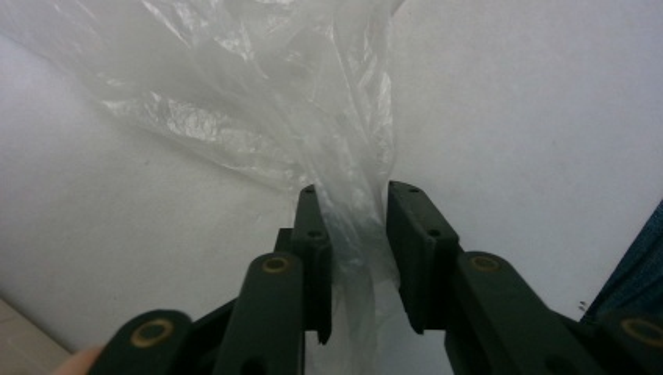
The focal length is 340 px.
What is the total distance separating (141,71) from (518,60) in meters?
0.127

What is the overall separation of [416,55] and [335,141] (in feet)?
0.154

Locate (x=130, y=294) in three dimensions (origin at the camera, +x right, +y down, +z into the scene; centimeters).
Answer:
(-6.5, 3.5, 10.9)

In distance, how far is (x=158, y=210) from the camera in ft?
0.368

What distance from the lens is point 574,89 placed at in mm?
117

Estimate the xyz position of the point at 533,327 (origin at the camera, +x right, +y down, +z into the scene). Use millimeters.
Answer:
(31, 21, 52)

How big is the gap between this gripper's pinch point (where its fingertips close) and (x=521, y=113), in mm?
65

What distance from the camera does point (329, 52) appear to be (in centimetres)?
10.0

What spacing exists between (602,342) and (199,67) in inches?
4.38

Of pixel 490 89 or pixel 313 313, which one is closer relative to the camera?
pixel 313 313

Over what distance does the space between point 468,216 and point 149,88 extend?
0.365 feet

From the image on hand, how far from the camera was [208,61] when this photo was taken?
0.098 m

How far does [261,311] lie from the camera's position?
0.179 feet

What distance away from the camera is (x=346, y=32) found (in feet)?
0.329

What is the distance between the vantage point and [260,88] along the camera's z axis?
0.099 metres

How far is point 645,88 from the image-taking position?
11.7cm

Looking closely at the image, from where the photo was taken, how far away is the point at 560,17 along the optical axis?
0.119 m

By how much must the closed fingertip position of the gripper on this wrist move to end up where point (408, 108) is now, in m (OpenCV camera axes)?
(0.017, -0.034, 0.002)

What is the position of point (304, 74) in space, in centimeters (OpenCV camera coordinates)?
(-0.8, -3.3, 10.0)

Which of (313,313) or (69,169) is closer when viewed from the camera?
(313,313)

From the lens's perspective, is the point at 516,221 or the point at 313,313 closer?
the point at 313,313

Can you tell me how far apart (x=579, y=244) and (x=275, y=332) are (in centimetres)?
10.9

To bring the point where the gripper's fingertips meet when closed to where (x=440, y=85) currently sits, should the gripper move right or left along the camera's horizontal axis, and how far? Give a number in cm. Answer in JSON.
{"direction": "right", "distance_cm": 2.8}

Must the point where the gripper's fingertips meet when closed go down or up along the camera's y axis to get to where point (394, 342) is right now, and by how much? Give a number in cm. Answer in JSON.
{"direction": "down", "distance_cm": 3.6}

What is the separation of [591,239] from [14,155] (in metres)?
0.195
